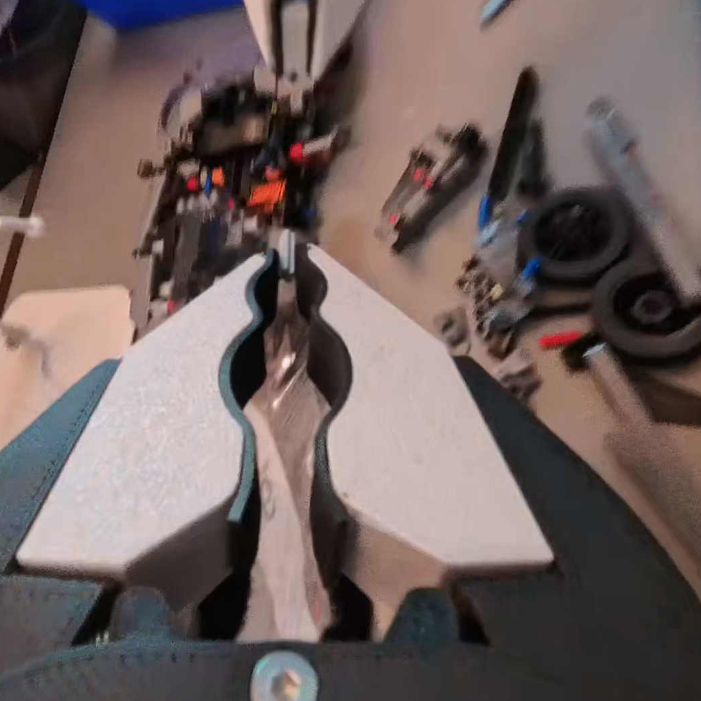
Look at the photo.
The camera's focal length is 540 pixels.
In terms of distance to the camera, between the spot at pixel <301, 592> and the spot at pixel <40, 131> the larger belongs to the spot at pixel <40, 131>.
As far as I can tell, the spot at pixel <239, 612> is 27.8cm from the camera.
The spot at pixel <240, 168> appears at a camera distance of 31.5cm.
As far as I can tell, the spot at pixel <659, 154> is 24.6cm from the camera.
The spot at pixel <554, 305> lies at roughly 24.6cm from the camera.
